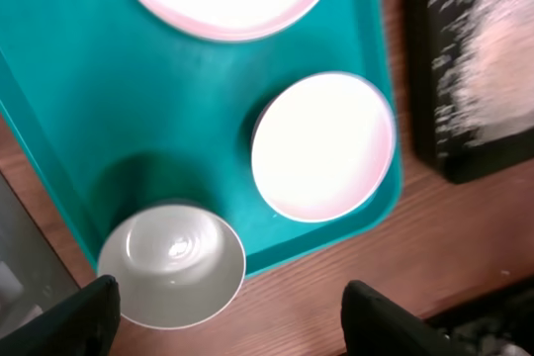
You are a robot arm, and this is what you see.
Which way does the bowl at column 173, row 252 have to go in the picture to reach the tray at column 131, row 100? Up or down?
Up
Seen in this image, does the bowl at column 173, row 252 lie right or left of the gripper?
Left
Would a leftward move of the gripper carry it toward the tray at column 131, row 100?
Yes
